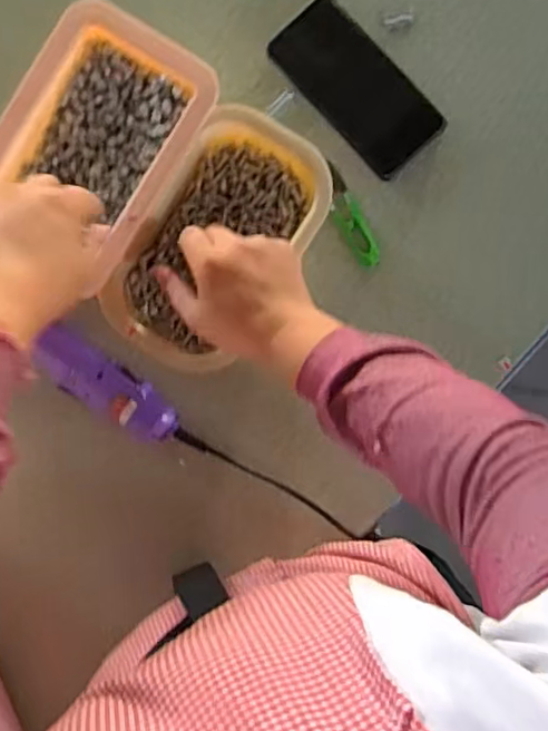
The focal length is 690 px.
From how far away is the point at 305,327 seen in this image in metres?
0.517

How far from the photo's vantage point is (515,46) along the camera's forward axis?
63.4cm

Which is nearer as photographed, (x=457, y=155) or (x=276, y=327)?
(x=276, y=327)

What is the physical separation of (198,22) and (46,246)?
1.264ft

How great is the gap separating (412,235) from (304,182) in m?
0.124

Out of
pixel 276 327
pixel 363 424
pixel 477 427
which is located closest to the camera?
pixel 477 427

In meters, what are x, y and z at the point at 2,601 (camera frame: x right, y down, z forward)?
(-0.253, 0.220, 0.636)

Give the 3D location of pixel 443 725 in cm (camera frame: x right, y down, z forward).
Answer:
(6.2, 13.2, 24.8)

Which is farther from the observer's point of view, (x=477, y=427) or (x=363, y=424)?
(x=363, y=424)

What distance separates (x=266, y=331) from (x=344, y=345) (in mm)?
60

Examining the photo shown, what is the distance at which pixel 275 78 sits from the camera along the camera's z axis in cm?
63.7

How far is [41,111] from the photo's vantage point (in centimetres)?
57.1

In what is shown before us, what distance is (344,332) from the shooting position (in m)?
0.492

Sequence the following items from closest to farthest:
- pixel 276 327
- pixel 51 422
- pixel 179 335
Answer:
1. pixel 276 327
2. pixel 179 335
3. pixel 51 422

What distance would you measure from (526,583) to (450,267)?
36.7 cm

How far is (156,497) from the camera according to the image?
0.647 m

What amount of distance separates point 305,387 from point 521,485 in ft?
0.558

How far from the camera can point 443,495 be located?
41.5 centimetres

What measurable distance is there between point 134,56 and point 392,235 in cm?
26.6

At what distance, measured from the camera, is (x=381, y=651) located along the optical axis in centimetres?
28.9

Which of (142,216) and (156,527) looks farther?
(156,527)

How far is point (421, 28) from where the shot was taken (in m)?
0.641

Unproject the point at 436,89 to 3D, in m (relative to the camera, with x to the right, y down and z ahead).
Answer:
(0.147, -0.250, 0.638)
